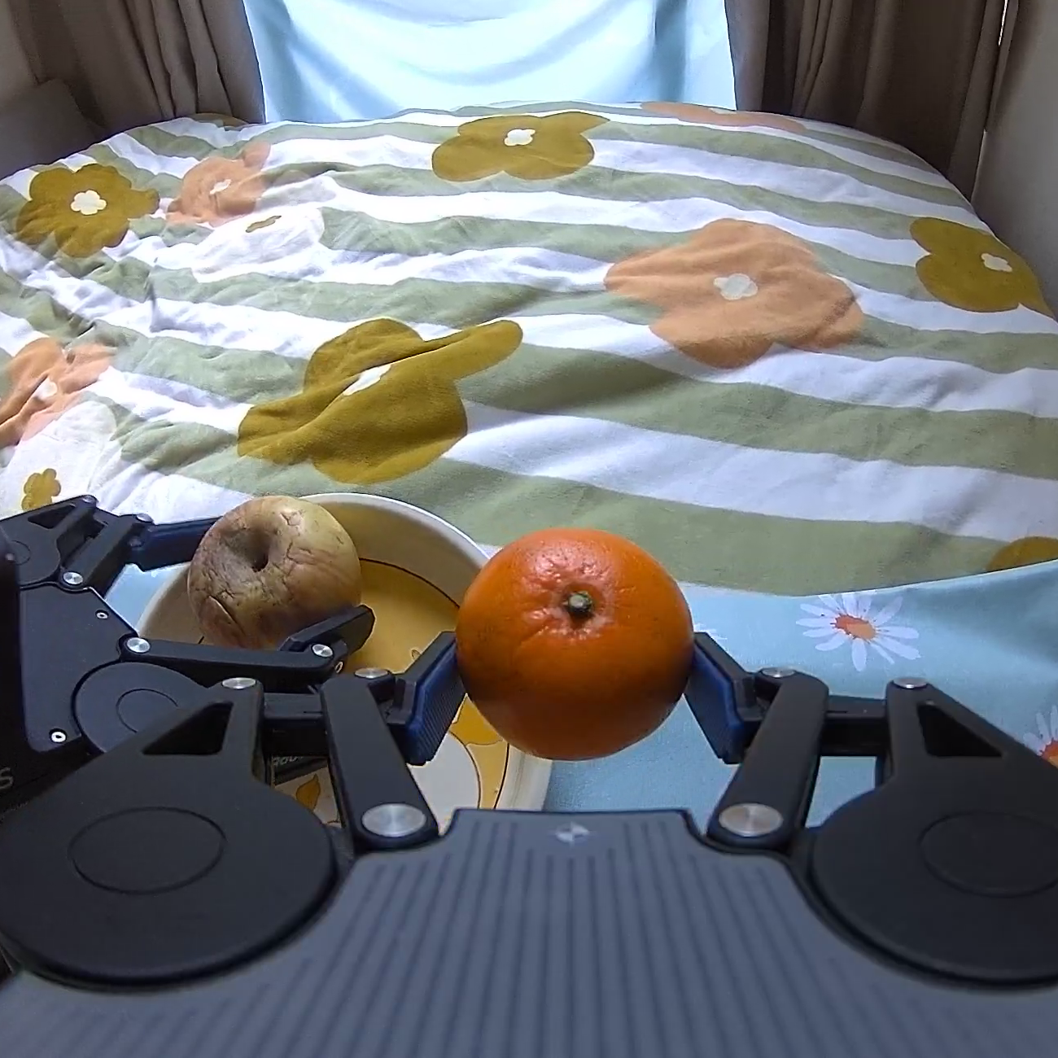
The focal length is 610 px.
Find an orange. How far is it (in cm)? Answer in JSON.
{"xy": [572, 633], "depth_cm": 11.3}
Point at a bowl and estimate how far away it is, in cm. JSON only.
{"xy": [419, 563], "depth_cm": 25.3}
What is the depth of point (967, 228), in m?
0.71
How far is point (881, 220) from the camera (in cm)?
71.6
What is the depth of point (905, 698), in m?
0.08
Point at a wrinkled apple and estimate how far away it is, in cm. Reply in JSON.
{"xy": [274, 567], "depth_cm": 20.2}
